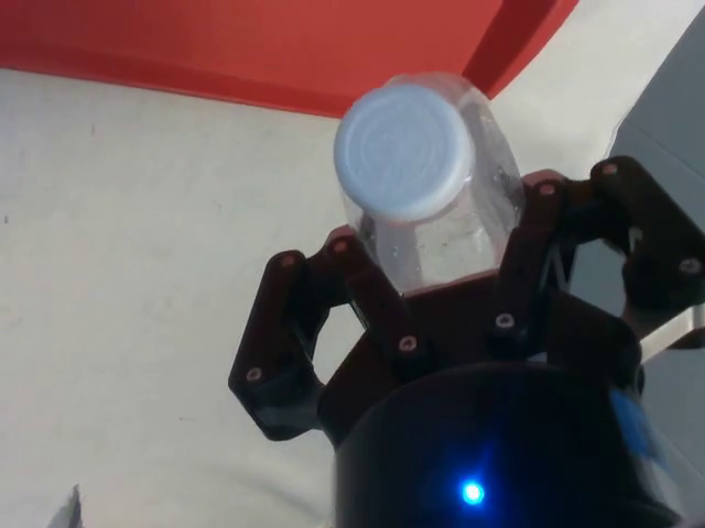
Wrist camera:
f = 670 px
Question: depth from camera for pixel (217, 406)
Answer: 60.9 cm

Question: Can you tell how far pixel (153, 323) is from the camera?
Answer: 48.6 cm

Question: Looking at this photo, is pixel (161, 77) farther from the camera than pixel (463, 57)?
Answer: no

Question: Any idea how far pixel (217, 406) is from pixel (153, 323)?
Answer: 15.1 cm

